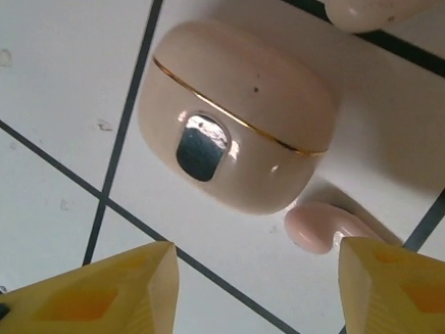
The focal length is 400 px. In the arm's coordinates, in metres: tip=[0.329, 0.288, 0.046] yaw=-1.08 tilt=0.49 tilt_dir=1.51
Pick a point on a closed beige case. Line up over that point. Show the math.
Closed beige case: at (239, 119)
Spot straight below the gripper: (300, 204)
Gap right in the image ≈ -0.008 m
Gap up in the image ≈ 0.032 m
Image right, in the arm's axes = (cos(yaw), sin(yaw)) = (cos(-1.08), sin(-1.08)) = (0.471, -0.882)
Image up, in the arm's axes = (-sin(yaw), cos(yaw)) = (0.882, 0.471)
Move = gap right × image right + gap up × image up = -0.008 × (0.471, -0.882) + 0.032 × (0.882, 0.471) = (0.024, 0.022) m
New position = tip + move = (0.329, 0.288) + (0.024, 0.022) = (0.353, 0.310) m
Distance to move = √(0.024² + 0.022²) = 0.033 m
Lined up before moving (within 0.02 m)? 0.033 ≥ 0.02, so no
